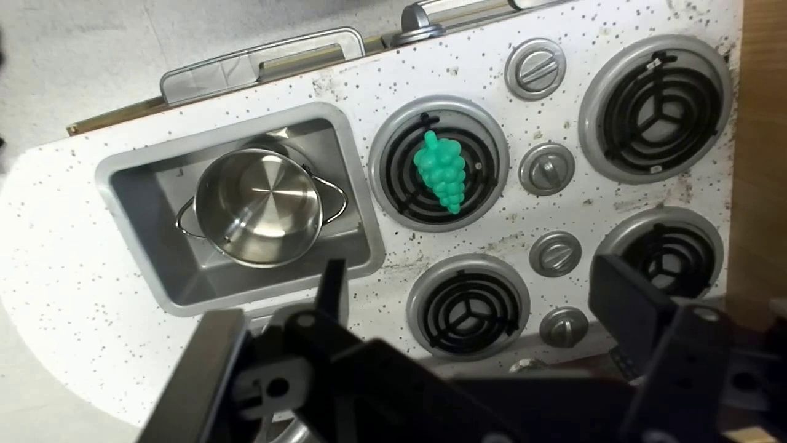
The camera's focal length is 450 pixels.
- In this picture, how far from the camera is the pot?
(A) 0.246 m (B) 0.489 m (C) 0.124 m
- B
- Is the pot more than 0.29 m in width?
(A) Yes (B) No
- B
